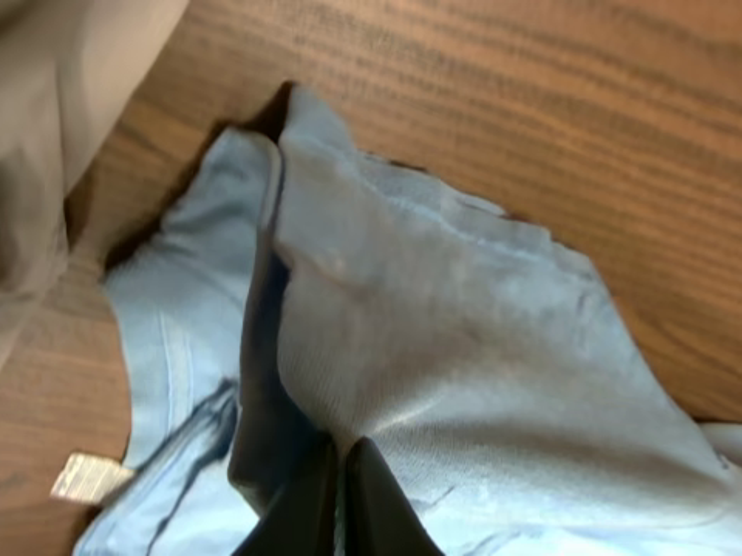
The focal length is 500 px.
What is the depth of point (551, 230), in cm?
21.0
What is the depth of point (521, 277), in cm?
20.7
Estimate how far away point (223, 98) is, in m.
0.153
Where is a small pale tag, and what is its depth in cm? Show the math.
Pixel: (91, 478)
Edge pixels: (61, 474), (123, 486)
Apparent size = sqrt((123 - 61)^2 + (486 - 474)^2) = 63 px
Actual size ≈ 2.6 cm
Distance from the camera = focal length * actual size / apparent size = 500 * 2.6 / 63 = 20.6 cm
